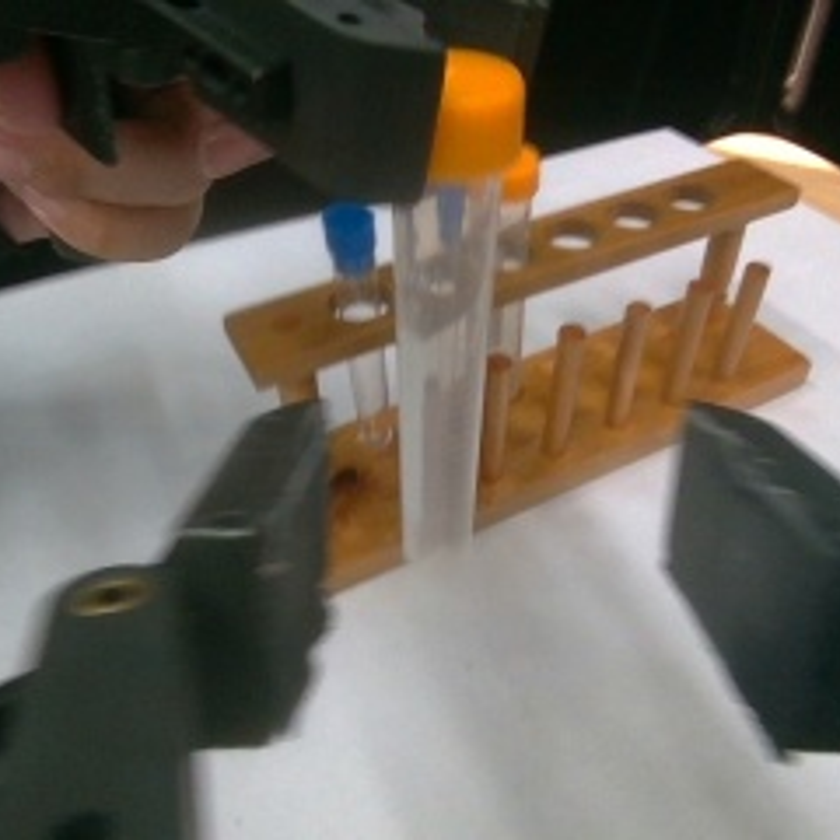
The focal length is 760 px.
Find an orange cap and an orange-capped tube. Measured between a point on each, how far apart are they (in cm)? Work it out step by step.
Orange cap: at (481, 113), depth: about 9.9 cm
Orange-capped tube: at (446, 225), depth: about 10.9 cm
Offset in the image plane: about 1.3 cm
Depth offset = 10.9 - 9.9 = 1.0 cm
Total distance = sqrt(offset in the image plane^2 + depth offset^2) = sqrt(1.3^2 + 1.0^2) = 1.6 cm
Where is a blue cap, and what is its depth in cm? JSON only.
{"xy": [351, 225], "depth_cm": 22.8}
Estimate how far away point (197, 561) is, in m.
0.074
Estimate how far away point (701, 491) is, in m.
0.093
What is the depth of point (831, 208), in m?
0.512
